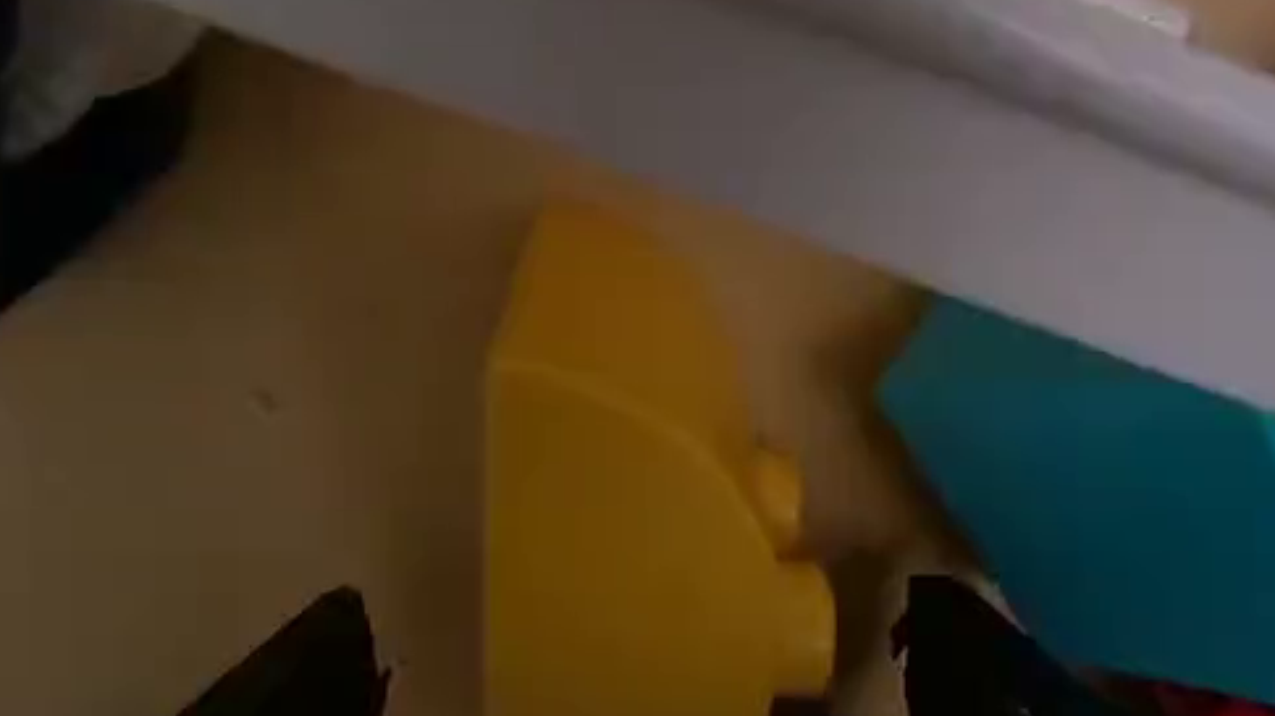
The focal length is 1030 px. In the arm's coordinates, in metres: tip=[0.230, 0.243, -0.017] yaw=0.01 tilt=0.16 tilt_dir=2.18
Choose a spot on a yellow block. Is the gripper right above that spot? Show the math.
Yellow block: pixel (604, 599)
Spot straight below the gripper: (644, 638)
Offset right in the image ≈ -0.001 m
Offset up in the image ≈ 0.021 m
Image right, in the arm's axes = (cos(yaw), sin(yaw)) = (cos(0.01), sin(0.01)) = (1.000, 0.010)
Image up, in the arm's axes = (-sin(yaw), cos(yaw)) = (-0.010, 1.000)
Move = offset right × image right + offset up × image up = -0.001 × (1.000, 0.010) + 0.021 × (-0.010, 1.000) = (-0.001, 0.021) m
New position = tip + move = (0.230, 0.243) + (-0.001, 0.021) = (0.229, 0.264) m
Distance to move = √((-0.001)² + 0.021²) = 0.021 m
Lined up (within 0.02 m)? 0.021 ≥ 0.02, so no
